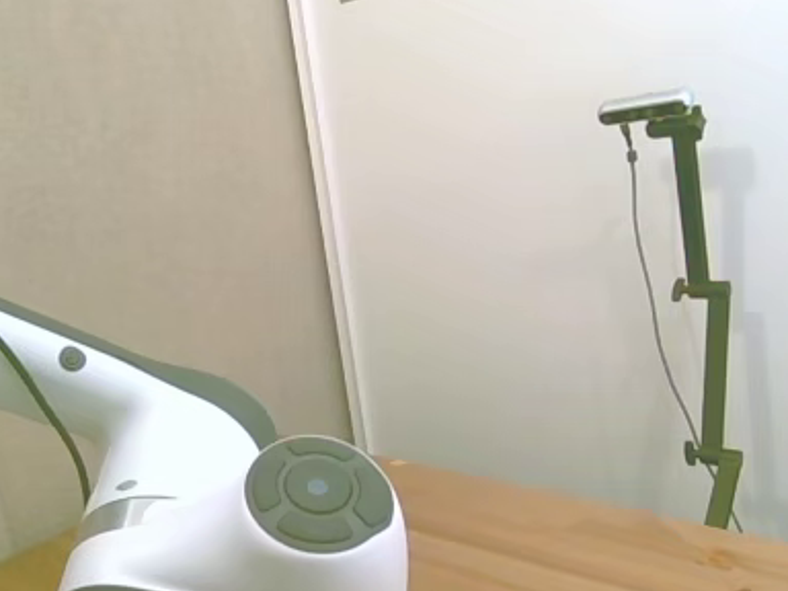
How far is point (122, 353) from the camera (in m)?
0.46
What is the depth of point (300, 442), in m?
0.40
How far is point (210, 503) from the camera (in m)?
0.38
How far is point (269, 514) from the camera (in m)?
0.36
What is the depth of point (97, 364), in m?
0.44
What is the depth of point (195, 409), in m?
0.46
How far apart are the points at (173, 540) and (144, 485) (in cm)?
4.7
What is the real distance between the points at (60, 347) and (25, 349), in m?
0.02
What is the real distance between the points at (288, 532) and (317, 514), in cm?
1.5
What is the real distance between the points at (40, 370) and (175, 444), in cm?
8.0
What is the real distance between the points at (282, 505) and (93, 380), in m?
0.15
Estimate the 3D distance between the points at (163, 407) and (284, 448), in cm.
9.8
